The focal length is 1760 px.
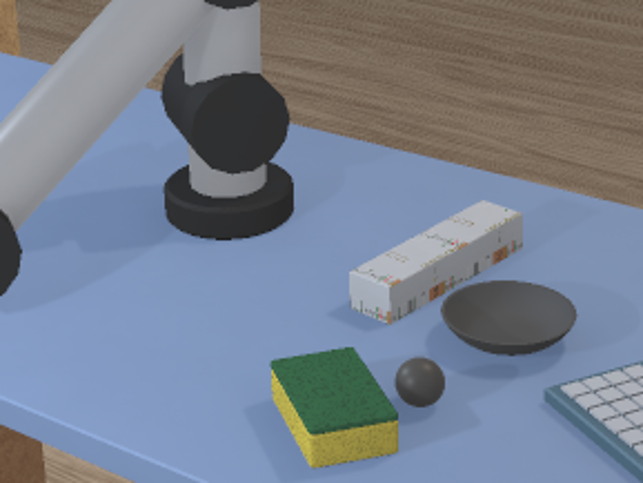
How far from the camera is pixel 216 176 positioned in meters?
1.709

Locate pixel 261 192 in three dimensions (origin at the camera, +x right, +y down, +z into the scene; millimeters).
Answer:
(-59, -48, 1726)

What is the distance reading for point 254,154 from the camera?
5.540 feet

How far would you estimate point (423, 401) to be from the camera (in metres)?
1.420

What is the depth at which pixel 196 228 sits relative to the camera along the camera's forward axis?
1710 mm

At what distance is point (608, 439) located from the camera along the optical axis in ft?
4.494

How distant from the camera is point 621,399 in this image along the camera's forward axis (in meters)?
1.417

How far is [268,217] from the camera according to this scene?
5.621 ft

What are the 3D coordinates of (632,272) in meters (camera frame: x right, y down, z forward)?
(0.279, 0.027, 1.636)

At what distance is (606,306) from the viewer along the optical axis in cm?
158.2

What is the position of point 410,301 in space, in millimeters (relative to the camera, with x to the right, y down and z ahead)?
(77, 52, 1570)

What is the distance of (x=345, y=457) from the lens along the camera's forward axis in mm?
1365
